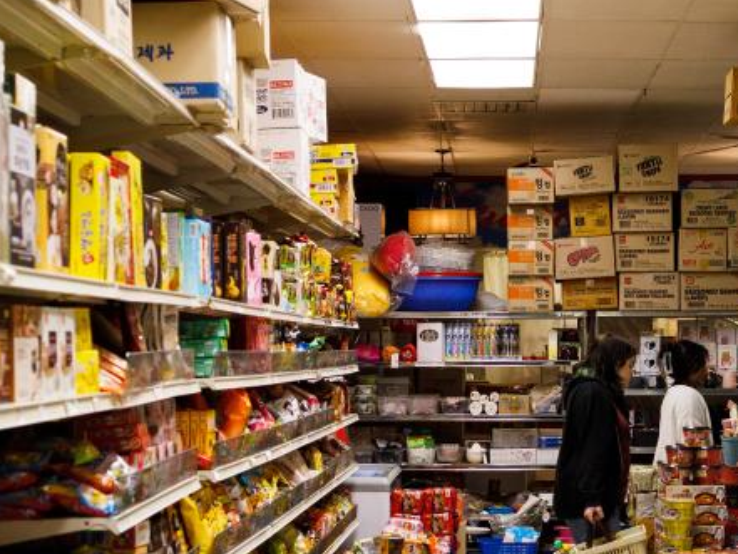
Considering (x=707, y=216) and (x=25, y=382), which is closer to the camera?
(x=25, y=382)

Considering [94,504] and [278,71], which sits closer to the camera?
[94,504]

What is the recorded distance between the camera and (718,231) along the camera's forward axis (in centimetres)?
967

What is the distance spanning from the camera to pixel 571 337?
1087 centimetres

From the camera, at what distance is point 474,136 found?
10.6m

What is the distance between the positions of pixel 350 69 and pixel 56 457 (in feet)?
16.9

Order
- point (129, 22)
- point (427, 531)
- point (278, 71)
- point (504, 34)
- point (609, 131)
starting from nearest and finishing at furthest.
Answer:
point (129, 22) → point (278, 71) → point (504, 34) → point (427, 531) → point (609, 131)

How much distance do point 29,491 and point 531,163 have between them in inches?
373

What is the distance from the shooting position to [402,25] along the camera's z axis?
6951 millimetres

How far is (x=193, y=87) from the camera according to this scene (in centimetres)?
402

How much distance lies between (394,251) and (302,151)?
203 inches

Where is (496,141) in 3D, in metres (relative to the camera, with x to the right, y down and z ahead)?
(1.07, -1.12, 10.86)

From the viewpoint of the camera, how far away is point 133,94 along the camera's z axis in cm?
366

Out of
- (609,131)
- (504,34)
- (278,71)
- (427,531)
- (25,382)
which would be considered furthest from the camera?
(609,131)

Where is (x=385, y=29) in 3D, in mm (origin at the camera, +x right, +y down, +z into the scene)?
(100, -1309, 7017)

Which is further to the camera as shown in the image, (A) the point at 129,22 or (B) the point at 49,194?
(A) the point at 129,22

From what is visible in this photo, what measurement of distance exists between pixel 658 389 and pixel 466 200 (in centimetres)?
331

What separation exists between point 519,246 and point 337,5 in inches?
154

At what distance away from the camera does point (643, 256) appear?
32.1 feet

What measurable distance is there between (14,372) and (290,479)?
11.4ft

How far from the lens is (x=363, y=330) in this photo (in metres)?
11.1

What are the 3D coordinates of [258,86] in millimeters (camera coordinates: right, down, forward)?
(-455, -797, 5590)

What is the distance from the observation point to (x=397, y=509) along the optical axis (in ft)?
29.6
